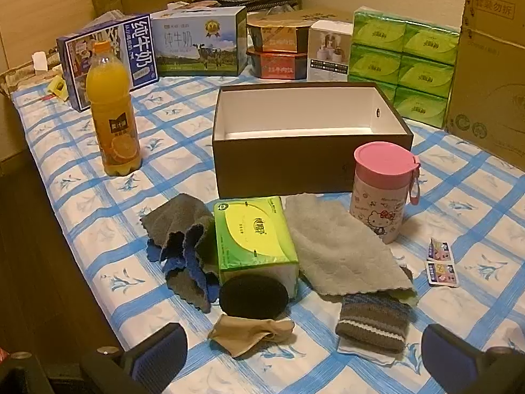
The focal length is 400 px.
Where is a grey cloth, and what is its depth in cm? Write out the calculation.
Pixel: (343, 258)
Edges: (305, 276), (369, 229)
Apparent span = sqrt((369 - 305)**2 + (276 - 229)**2) = 79 px
Physical span ~ 11.5 cm
Distance from the camera = focal length * physical span / apparent span = 400 * 11.5 / 79 = 58.2 cm
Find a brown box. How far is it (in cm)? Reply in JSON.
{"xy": [278, 139], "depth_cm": 63.4}
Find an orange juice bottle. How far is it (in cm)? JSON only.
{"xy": [108, 83], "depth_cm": 64.2}
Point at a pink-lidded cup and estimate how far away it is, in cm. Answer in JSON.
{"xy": [388, 171], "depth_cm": 54.6}
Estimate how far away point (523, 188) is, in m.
0.751
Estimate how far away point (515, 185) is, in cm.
76.0
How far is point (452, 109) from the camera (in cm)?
88.4
